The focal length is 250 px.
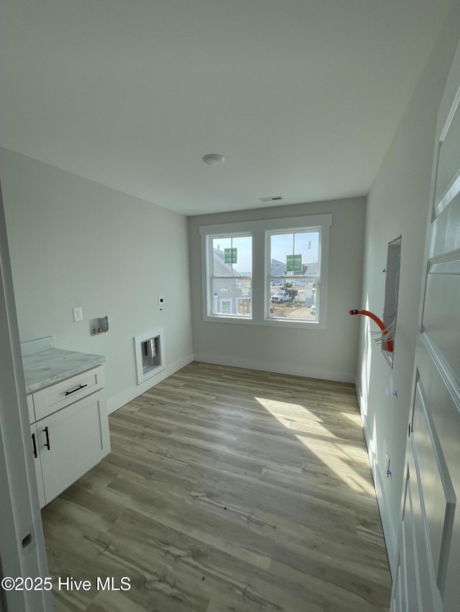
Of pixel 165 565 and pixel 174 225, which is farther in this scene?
pixel 174 225

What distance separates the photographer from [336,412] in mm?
2781

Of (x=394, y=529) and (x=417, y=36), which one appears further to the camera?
(x=394, y=529)

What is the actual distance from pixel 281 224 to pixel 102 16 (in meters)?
2.90

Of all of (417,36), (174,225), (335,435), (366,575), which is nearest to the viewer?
(417,36)

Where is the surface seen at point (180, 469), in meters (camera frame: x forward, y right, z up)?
(2.00, -0.40, -1.30)

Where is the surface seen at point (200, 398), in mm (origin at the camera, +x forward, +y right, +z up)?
(3135, -372, -1156)

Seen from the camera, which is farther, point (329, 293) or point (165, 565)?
point (329, 293)

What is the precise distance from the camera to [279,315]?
3871mm

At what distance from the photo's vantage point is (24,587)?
58 cm

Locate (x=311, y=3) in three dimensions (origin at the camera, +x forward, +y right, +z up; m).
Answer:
(0.90, 0.29, 1.09)

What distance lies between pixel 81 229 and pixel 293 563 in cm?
300

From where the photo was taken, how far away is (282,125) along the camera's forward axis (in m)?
1.63

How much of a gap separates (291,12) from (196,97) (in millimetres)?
592

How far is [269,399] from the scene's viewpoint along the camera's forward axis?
10.1ft

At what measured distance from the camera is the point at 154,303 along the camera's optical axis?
346cm

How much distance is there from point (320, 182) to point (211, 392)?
2.79 meters

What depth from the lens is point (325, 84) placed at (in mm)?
1282

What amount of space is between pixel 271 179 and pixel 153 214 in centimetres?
167

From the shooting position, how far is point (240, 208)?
3668 millimetres

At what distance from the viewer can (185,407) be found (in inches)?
115

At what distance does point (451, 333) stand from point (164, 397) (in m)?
3.14

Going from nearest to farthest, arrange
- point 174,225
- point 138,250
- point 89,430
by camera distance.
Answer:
point 89,430, point 138,250, point 174,225
